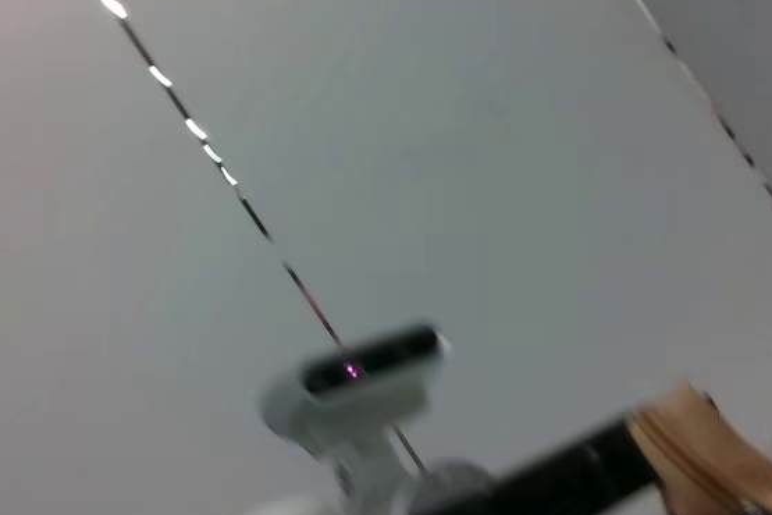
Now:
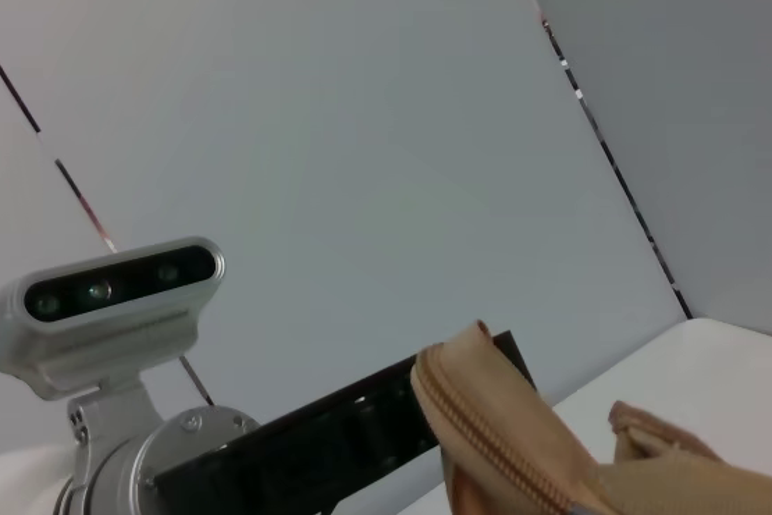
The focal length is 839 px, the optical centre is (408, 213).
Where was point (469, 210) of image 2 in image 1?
[660, 287]
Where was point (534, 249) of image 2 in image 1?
[731, 321]
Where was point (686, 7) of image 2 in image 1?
out of view
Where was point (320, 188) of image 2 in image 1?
[516, 276]
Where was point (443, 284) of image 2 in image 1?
[641, 360]
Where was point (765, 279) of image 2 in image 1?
out of view
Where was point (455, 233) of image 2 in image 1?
[648, 309]
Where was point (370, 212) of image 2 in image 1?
[564, 295]
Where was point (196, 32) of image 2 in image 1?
[399, 149]
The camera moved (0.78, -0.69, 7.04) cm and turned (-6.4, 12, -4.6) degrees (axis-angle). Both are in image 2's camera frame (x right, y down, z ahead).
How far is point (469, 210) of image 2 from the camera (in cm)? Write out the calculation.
Match in image 1: (660, 287)
Lens distortion: small
With the camera's turn undone = (660, 287) rotated by (6.4, -12, 4.6) degrees = (474, 204)
Shift in y = 204 − 210 = -6 px, too small to triangulate
Estimated depth ≈ 72.8 cm
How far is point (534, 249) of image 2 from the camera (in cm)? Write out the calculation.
Match in image 1: (731, 321)
Lens distortion: small
With the camera's turn undone = (731, 321) rotated by (6.4, -12, 4.6) degrees = (535, 240)
Shift in y = 240 − 249 = -9 px, too small to triangulate
Estimated depth ≈ 74.3 cm
